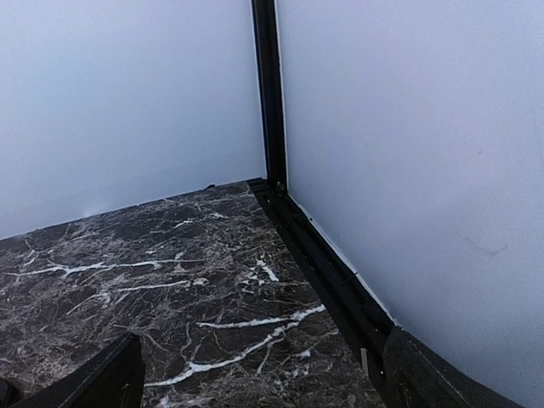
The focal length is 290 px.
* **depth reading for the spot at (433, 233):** 20.6 cm
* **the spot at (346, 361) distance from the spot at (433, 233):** 12.3 cm
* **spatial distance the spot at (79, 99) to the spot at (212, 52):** 23.1 cm
